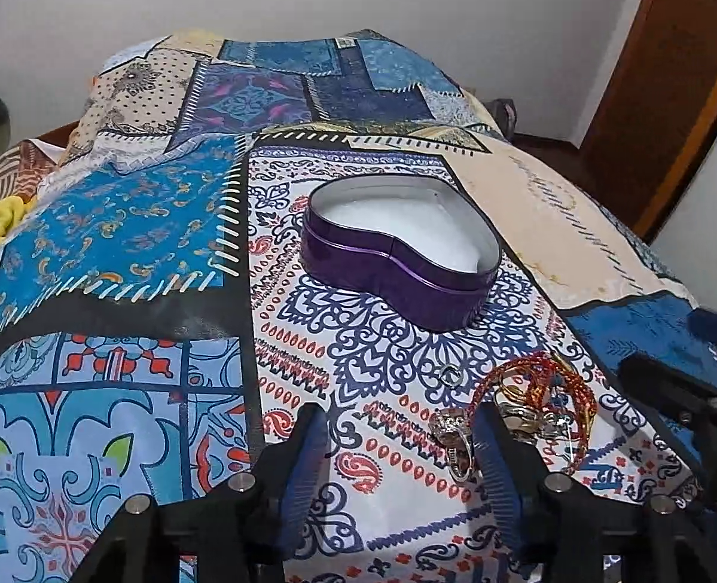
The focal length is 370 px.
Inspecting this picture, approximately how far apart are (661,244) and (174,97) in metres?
1.41

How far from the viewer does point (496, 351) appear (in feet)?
0.54

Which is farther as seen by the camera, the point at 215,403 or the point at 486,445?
the point at 215,403

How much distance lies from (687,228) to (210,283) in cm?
130.1

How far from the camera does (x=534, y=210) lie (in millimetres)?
291

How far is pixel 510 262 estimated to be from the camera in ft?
0.74

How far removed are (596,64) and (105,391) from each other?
2.40 metres

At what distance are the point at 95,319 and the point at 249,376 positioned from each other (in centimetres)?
9.1

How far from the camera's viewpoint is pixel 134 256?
19.6 centimetres

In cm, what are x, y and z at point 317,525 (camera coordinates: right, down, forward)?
(-1.7, 8.2, 11.1)

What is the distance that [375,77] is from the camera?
0.65m

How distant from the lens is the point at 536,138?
6.130 feet

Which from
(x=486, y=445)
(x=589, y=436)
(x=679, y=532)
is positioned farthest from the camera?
(x=589, y=436)

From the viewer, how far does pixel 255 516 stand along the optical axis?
0.219ft

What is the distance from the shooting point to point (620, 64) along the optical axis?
4.510 ft

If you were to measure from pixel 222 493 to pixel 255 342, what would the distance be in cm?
10.5

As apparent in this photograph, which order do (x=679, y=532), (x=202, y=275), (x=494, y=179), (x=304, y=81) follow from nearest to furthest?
(x=679, y=532), (x=202, y=275), (x=494, y=179), (x=304, y=81)

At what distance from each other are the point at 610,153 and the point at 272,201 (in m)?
2.13

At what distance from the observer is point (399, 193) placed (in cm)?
21.8

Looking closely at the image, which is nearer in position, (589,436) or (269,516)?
(269,516)

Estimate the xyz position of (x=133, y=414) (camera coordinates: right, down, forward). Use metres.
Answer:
(-0.095, 0.048, 0.126)

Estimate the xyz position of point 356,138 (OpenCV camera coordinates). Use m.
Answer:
(-0.004, -0.142, 0.322)
